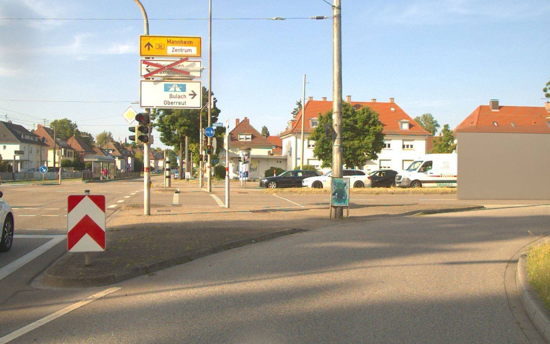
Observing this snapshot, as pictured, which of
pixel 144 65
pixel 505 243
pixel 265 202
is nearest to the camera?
pixel 505 243

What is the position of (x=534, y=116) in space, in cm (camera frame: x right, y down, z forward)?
(4128, -847, 7999)

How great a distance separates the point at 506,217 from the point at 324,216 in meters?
6.61

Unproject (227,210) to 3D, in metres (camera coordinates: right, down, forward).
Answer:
(-1.75, 1.35, 18.62)

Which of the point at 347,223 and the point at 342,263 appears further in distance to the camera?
the point at 347,223

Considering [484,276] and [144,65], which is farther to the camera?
[144,65]

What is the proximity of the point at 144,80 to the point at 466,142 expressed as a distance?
70.2 m

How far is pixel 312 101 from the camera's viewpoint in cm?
7639

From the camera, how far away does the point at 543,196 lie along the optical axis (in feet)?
95.5

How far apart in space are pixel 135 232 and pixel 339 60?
8613 mm

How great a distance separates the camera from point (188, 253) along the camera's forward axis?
8.44 m

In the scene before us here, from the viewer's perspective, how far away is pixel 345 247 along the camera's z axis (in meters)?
10.2

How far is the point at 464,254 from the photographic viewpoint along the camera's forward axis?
9.66 m

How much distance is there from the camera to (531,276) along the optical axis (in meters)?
7.05

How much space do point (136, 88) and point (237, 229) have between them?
6506 millimetres

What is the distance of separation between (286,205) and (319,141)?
3608 centimetres

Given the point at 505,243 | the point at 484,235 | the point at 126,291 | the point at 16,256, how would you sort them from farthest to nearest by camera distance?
the point at 484,235, the point at 505,243, the point at 16,256, the point at 126,291

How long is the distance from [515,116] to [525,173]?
93.1 feet

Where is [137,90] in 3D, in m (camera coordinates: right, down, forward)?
(-4.37, -2.46, 15.96)

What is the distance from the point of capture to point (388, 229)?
13653 mm

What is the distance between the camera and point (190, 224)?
44.3ft

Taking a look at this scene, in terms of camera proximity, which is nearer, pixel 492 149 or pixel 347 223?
pixel 347 223

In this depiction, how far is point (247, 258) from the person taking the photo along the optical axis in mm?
8673
